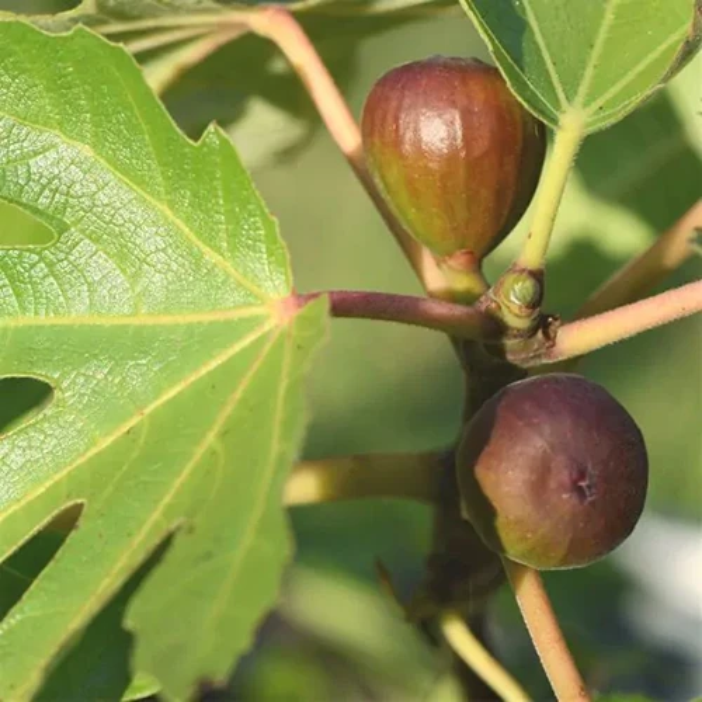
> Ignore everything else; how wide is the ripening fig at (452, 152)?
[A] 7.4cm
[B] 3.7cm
B
